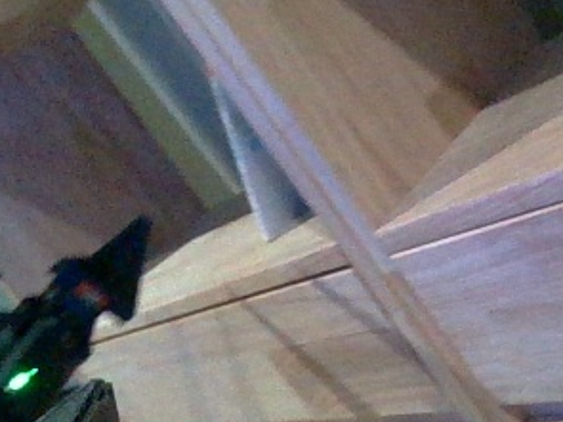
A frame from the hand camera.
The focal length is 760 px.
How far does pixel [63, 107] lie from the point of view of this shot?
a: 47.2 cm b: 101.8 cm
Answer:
b
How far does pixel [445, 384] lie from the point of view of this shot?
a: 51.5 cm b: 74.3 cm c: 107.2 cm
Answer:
a
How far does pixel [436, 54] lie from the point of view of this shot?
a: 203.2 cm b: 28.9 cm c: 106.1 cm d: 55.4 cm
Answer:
d
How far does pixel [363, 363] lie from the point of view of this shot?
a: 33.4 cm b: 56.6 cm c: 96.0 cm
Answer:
b
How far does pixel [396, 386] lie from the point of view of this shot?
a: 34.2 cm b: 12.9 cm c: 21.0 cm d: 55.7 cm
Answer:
d
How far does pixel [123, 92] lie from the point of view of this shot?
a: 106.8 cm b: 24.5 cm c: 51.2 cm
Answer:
a
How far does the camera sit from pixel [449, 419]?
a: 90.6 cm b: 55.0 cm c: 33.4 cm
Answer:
b
